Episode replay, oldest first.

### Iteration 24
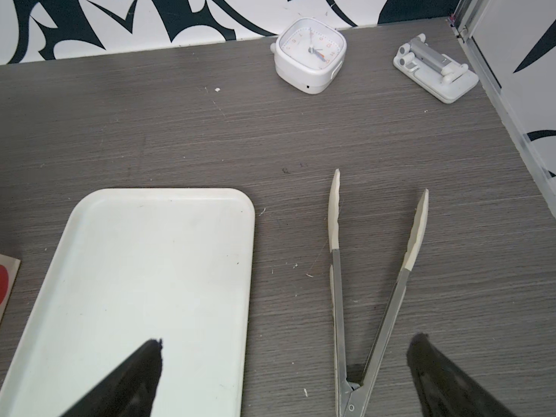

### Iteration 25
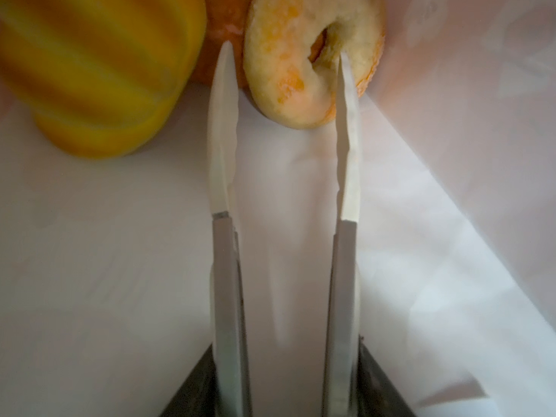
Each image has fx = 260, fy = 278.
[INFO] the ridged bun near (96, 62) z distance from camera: 10 cm.
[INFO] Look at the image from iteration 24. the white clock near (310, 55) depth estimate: 35 cm.
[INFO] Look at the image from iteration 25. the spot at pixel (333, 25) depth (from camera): 14 cm.
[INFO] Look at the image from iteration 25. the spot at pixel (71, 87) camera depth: 10 cm.
